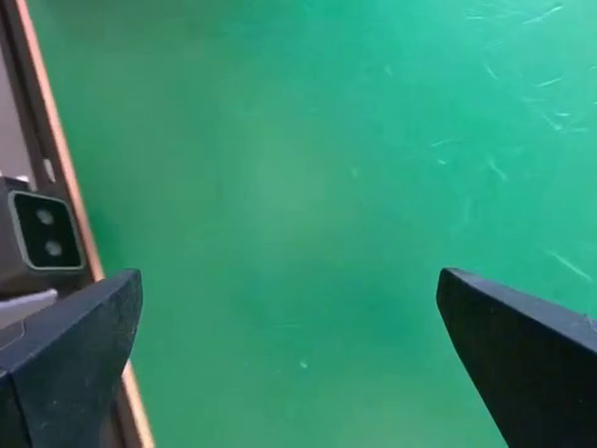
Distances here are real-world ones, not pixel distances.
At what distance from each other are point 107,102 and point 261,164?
0.355 feet

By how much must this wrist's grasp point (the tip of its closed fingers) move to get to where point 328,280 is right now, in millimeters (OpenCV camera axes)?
(15, 11, 109)

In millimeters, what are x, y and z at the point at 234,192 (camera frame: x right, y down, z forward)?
(-37, -18, 229)

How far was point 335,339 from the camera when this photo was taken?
214 mm

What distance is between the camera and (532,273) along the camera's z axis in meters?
0.212

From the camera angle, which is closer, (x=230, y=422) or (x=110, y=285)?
(x=110, y=285)

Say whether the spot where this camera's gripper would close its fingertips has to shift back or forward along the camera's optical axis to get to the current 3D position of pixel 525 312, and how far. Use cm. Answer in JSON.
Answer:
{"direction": "back", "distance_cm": 2.8}

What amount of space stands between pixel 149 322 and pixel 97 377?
0.150 meters

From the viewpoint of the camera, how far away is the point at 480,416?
8.03 inches

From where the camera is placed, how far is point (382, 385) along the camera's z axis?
20.9cm

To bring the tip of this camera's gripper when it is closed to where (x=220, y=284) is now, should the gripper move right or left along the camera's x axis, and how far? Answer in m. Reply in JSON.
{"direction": "left", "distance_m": 0.045}

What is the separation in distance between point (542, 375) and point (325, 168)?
16.4 cm

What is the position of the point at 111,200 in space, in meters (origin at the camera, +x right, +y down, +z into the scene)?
(-0.113, -0.014, 0.234)

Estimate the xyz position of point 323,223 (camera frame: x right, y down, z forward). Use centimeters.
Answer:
(1.3, 0.0, 22.3)

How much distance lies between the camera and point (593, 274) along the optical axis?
210mm

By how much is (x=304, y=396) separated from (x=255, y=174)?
122 millimetres

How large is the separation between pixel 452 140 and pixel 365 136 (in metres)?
0.046

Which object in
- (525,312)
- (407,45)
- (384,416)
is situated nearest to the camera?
(525,312)

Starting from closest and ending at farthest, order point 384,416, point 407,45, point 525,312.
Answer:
point 525,312
point 384,416
point 407,45

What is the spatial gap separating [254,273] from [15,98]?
7.77 inches

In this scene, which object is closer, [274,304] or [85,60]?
[274,304]

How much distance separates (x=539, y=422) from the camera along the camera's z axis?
0.079 metres

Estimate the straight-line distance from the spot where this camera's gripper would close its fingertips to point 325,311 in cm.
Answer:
11.1

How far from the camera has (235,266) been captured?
223mm

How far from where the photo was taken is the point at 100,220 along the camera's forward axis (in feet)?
0.763

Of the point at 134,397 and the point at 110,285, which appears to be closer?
the point at 110,285

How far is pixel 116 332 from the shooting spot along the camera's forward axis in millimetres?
88
